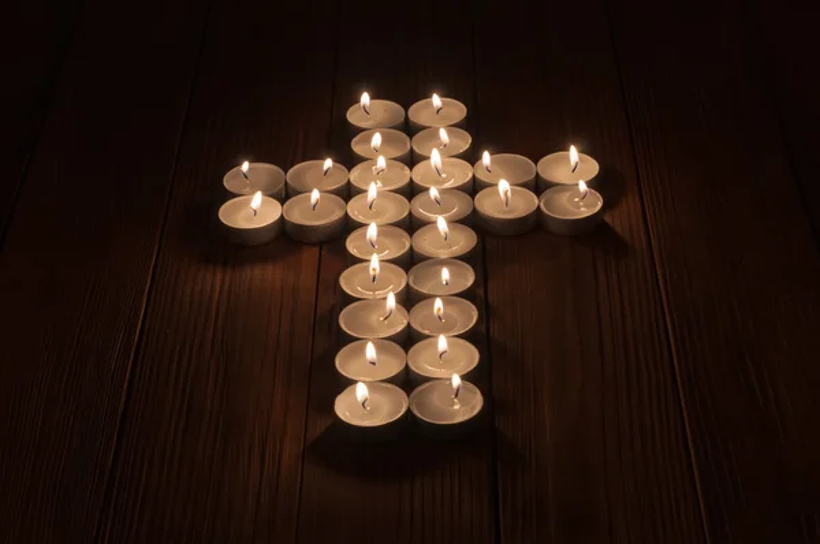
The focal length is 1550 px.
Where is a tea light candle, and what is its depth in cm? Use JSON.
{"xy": [446, 402], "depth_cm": 81.1}
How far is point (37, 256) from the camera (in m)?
0.917
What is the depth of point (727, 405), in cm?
80.8
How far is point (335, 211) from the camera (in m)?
0.933
